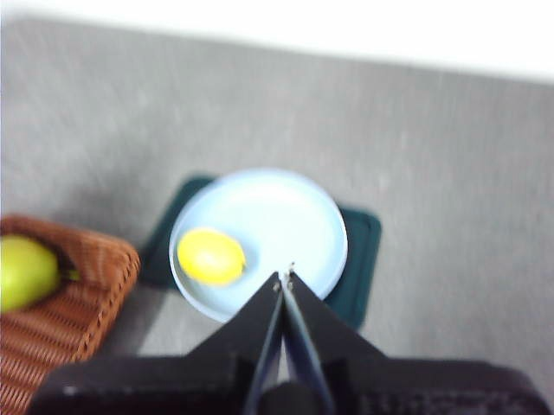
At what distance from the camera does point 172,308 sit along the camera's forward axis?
42.7 cm

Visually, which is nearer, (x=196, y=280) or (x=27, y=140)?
(x=196, y=280)

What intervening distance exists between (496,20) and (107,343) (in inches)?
26.57

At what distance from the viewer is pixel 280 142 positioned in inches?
22.62

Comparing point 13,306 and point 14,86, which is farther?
point 14,86

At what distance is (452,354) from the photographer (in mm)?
383

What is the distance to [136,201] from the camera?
1.708 ft

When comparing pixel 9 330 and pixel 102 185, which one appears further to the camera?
pixel 102 185

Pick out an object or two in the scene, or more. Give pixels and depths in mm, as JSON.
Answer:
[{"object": "plate", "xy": [277, 216], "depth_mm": 476}, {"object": "lemon", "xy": [210, 256], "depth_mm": 394}]

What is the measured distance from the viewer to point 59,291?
1.428 ft

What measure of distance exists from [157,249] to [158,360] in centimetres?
43.1

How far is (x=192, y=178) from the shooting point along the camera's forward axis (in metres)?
0.53

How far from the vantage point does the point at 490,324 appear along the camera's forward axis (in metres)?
0.40

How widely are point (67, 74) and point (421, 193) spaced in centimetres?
63.8

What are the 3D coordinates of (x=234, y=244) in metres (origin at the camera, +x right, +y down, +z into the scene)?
(-0.052, 0.040, 0.407)

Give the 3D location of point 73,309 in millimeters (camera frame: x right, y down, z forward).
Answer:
(-227, 112, 422)

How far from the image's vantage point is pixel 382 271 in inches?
17.34

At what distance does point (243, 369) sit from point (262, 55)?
27.86 inches
